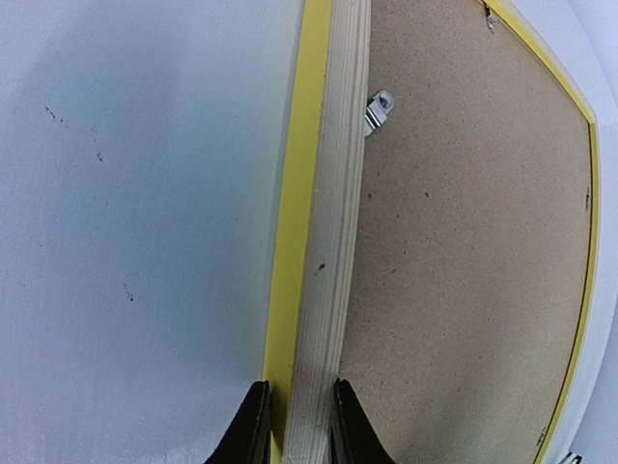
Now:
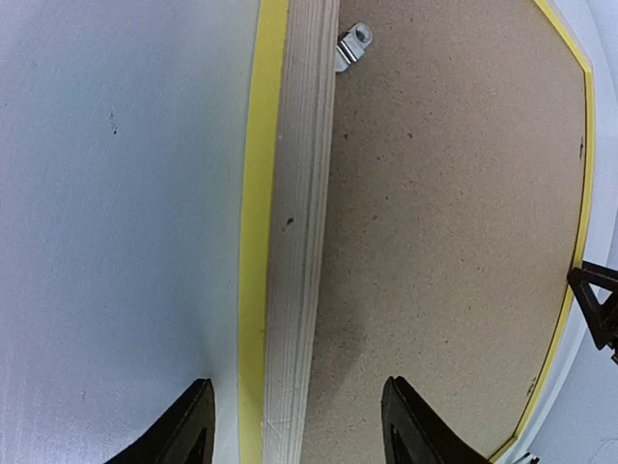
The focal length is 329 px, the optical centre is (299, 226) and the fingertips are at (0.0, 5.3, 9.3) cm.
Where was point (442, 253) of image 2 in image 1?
[455, 305]
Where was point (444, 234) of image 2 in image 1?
[457, 286]
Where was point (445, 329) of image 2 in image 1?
[457, 377]
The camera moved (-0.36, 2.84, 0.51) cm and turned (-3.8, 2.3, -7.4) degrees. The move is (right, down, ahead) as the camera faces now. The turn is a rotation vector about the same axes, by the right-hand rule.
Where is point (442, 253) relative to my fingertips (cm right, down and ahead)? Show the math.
In image 1: (455, 305)
Lens distortion: too large to triangulate
Depth ≈ 13.9 cm
Right of the camera ≈ 6.5 cm
Down from the camera ≈ 1.2 cm
From the fingertips = (right, down, depth) - fingertips = (6.5, 1.2, 13.9) - (0.0, 5.3, 9.3) = (6.5, -4.1, 4.6) cm
Is that point where the fingertips would close? no
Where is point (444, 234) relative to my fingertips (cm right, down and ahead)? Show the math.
In image 1: (457, 286)
Lens distortion: too large to triangulate
Depth ≈ 13.7 cm
Right of the camera ≈ 6.5 cm
Down from the camera ≈ 0.4 cm
From the fingertips = (right, down, depth) - fingertips = (6.5, 0.4, 13.7) - (0.0, 5.3, 9.3) = (6.5, -4.9, 4.4) cm
Is that point where the fingertips would close? no
